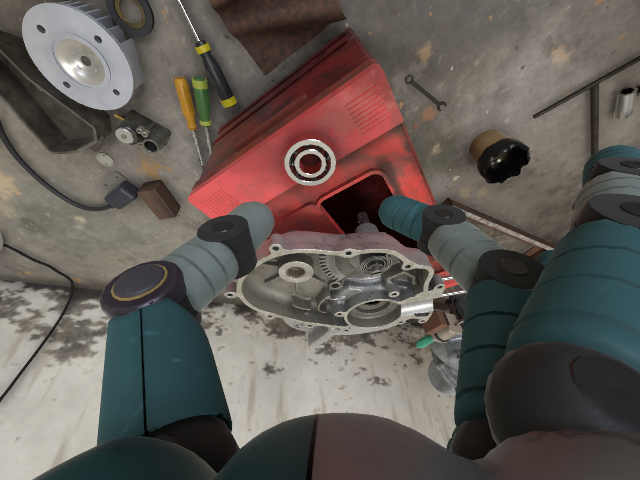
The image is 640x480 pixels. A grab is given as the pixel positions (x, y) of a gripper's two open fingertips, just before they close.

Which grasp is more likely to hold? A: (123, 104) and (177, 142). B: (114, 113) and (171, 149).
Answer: B

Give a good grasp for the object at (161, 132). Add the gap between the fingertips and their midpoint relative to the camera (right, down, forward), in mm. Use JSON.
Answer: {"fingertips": [[116, 113], [168, 151]], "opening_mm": 86, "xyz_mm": [-295, -178, 447]}

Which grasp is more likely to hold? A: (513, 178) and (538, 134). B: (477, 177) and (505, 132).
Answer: B

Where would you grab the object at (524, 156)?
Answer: [[475, 174], [523, 137]]

